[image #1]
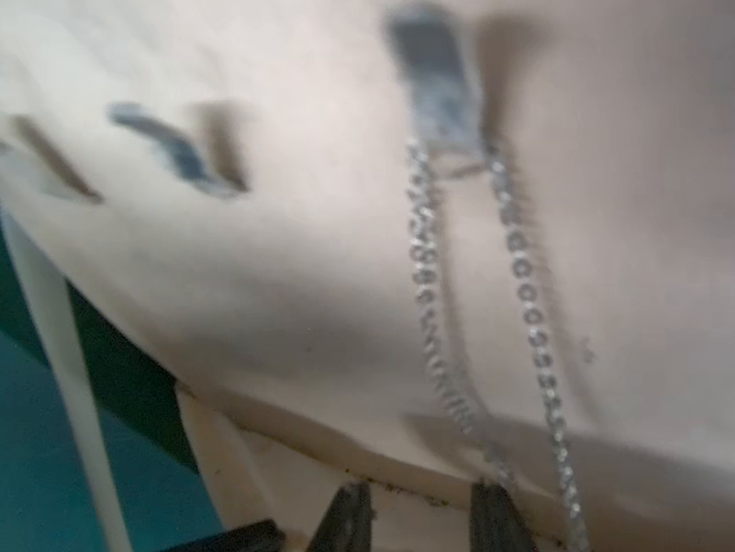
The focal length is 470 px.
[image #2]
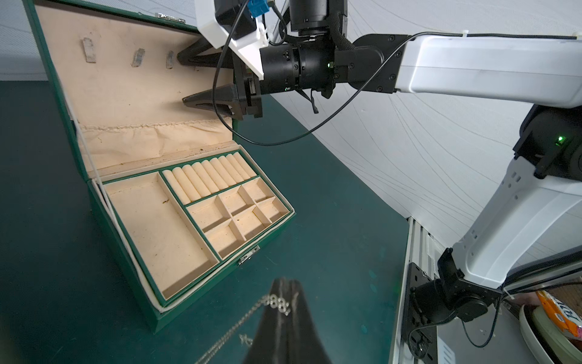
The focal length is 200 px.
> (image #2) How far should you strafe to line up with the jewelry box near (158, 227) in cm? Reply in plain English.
The side-to-side move that centers the gripper on the jewelry box near (158, 227) is 15.2 centimetres left.
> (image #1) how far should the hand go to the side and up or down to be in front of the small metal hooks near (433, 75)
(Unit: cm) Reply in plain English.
Aligning the claw with the small metal hooks near (433, 75) in the gripper's frame takes 0.2 centimetres right and 8.0 centimetres up.
